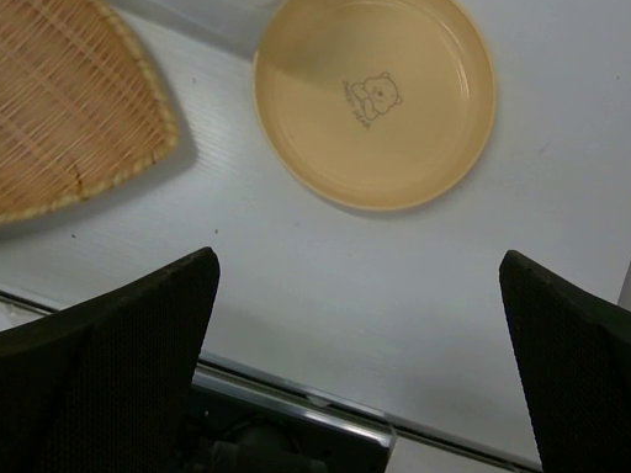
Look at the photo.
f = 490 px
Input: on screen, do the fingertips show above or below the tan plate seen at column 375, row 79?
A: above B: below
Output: B
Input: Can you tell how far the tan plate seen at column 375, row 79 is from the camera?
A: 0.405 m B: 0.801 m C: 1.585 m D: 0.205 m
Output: A
